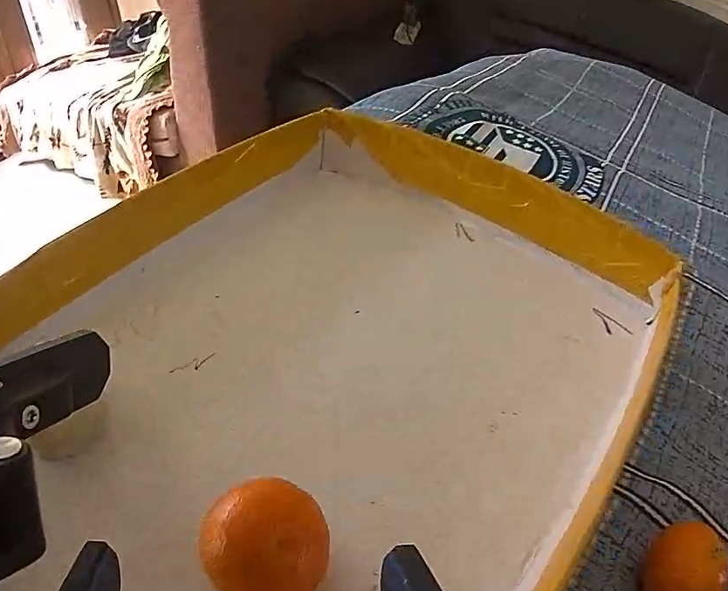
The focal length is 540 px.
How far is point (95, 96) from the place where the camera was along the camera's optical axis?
166.1 centimetres

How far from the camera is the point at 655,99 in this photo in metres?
0.549

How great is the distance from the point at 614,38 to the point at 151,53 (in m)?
1.530

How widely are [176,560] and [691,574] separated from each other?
17.3 centimetres

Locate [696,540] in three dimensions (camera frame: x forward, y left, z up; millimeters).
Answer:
(143, -118, -71)

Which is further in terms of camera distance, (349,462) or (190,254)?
(190,254)

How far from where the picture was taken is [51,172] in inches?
81.22

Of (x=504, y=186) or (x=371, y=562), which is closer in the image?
(x=371, y=562)

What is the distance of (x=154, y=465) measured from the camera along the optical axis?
17.5cm

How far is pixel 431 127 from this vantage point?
407mm

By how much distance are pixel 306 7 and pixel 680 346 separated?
4.497ft

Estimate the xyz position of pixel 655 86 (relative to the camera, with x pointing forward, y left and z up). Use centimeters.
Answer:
(57.2, -37.5, 27.8)

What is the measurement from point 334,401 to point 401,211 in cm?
14.1

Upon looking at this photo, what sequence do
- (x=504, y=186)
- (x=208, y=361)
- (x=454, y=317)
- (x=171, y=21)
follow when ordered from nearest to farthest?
1. (x=208, y=361)
2. (x=454, y=317)
3. (x=504, y=186)
4. (x=171, y=21)

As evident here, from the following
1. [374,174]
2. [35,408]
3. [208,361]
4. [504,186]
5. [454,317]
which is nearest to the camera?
[35,408]

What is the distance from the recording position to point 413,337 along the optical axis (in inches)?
9.23

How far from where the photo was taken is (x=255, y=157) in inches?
11.72

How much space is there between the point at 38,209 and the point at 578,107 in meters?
1.985

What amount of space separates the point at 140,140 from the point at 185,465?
1.545 metres

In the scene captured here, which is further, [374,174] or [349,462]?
[374,174]

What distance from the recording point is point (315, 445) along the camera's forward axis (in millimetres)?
188

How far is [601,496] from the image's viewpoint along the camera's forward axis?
5.41 inches

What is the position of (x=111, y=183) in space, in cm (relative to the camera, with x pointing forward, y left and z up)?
(175.6, 87.5, 43.7)
